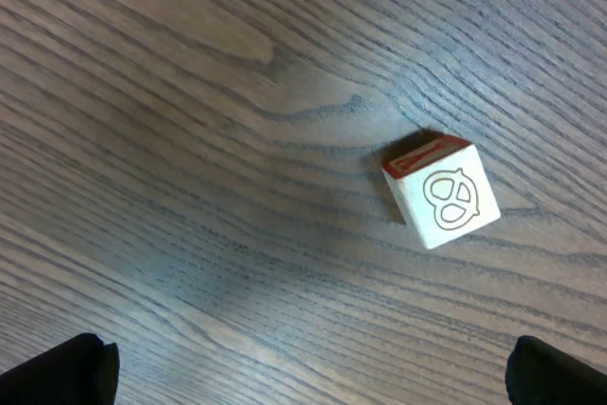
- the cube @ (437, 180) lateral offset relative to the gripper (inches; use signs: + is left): -2.0
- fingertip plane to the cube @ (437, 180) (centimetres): 6.0
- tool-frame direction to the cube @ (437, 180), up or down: up
